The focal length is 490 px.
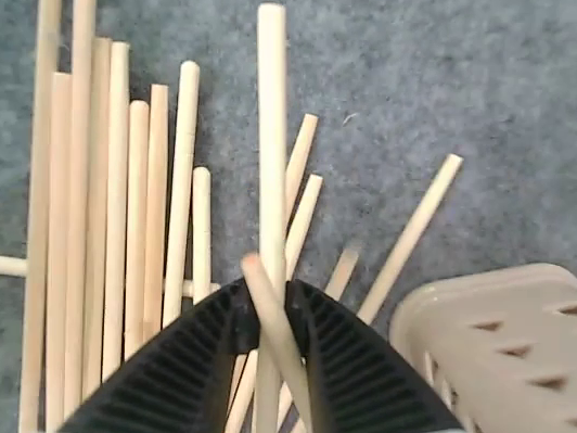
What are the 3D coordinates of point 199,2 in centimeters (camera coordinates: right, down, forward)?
(-2.6, -6.2, 14.4)

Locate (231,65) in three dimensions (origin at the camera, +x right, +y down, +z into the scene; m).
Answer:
(-0.017, -0.046, 0.149)

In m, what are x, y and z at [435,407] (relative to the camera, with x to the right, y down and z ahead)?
(0.026, 0.034, 0.086)

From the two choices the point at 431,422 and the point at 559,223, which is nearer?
the point at 431,422

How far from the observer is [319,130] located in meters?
0.155

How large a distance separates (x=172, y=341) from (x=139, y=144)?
0.216 feet

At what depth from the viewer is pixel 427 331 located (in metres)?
0.156

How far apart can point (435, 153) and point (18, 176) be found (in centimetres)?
13.1

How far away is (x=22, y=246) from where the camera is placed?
15.9 cm

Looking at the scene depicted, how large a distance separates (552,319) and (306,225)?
3.09 inches

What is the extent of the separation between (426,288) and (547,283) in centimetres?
4.0

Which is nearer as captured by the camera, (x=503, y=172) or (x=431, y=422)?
(x=431, y=422)

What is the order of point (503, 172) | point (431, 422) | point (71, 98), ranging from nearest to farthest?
point (431, 422) → point (71, 98) → point (503, 172)

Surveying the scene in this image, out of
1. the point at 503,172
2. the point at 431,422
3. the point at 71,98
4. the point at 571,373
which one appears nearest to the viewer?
the point at 431,422

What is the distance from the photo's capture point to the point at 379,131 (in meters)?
0.157

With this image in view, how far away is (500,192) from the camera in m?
0.165

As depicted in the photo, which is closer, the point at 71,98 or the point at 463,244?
the point at 71,98

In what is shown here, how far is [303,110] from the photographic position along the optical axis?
154 mm

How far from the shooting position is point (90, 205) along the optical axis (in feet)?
0.494

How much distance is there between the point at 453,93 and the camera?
156 mm

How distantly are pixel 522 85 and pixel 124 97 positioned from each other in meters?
0.124

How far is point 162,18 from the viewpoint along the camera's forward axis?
145mm
